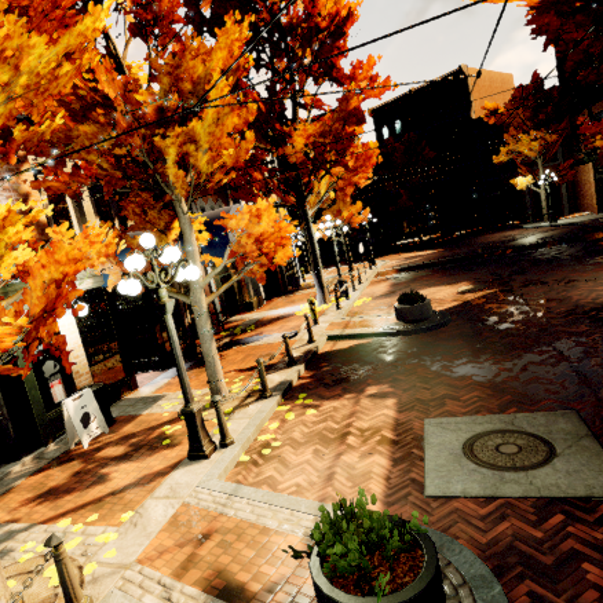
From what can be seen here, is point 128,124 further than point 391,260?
No

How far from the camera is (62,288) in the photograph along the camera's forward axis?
3.50 meters

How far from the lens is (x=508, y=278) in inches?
673

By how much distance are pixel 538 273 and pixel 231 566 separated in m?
16.0

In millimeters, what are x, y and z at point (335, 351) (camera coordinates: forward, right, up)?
(12124, 869, -1383)

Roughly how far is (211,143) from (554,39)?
1310cm

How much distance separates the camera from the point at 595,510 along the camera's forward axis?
15.2 ft

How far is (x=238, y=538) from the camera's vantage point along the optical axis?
4954 millimetres

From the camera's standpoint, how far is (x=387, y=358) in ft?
35.0

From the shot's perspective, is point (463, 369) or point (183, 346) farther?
point (183, 346)

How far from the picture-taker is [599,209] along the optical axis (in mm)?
31520

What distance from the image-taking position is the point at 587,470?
5.26 meters

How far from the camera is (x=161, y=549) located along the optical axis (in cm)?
499

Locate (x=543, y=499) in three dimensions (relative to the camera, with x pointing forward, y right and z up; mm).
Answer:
(4935, 2572, -2130)

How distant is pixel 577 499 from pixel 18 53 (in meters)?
6.98

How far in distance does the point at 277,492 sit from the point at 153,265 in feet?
12.4

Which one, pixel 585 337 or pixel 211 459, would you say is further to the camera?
pixel 585 337

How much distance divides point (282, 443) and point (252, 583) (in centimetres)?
308

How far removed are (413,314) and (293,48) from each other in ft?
39.7

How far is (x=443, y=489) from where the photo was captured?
5.36 metres

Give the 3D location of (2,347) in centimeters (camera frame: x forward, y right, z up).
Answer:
(298, -214, -33)

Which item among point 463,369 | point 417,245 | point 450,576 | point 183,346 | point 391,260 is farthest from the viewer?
point 417,245

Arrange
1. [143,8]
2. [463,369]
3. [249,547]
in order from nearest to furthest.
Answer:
[249,547] < [143,8] < [463,369]
